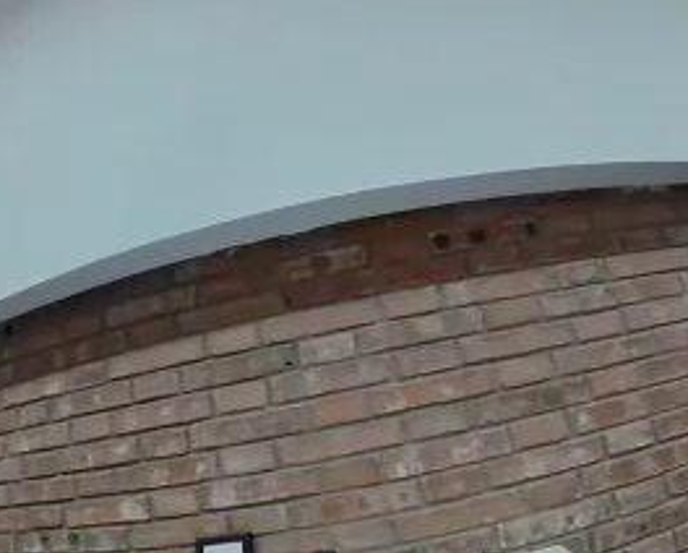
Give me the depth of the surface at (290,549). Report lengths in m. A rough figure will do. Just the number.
0.60

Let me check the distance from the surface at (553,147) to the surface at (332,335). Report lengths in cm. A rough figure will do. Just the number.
55

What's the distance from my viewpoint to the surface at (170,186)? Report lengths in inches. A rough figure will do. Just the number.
30

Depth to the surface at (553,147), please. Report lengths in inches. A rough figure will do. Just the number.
27

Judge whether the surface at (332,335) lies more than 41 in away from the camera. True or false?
False

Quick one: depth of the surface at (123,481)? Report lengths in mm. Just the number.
695

